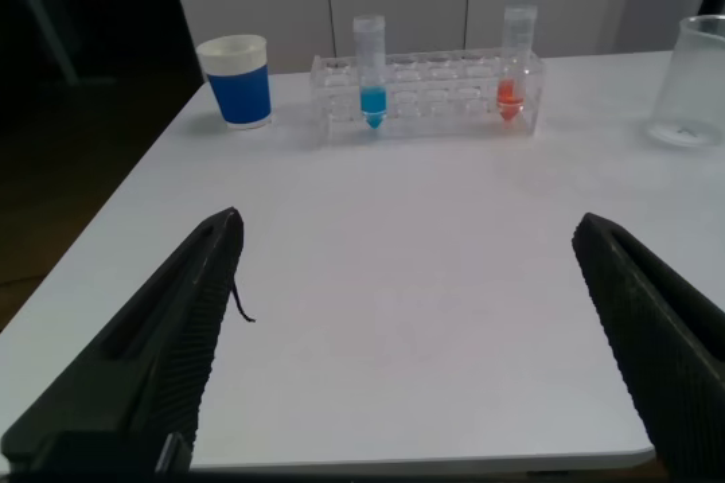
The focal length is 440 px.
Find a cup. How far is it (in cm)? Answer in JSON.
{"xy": [233, 55], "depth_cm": 46.0}
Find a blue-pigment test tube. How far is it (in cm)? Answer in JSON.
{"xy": [367, 22], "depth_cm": 42.1}
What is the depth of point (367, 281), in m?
0.315
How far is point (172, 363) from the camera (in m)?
0.072
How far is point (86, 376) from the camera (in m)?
0.065
